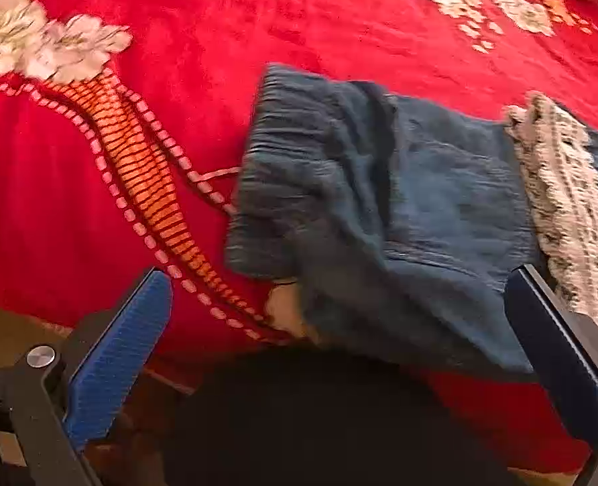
If you measured straight from point (261, 344) to point (536, 241) with a ruler, what would you get in centimetres? Round it. Digits only. Answer: 17
Check: point (190, 21) nearer than 60 cm to camera? Answer: Yes
Measure the straight-line distance from point (537, 269) to point (576, 147). Measure in centimetres. Round it. Digits only. Answer: 11
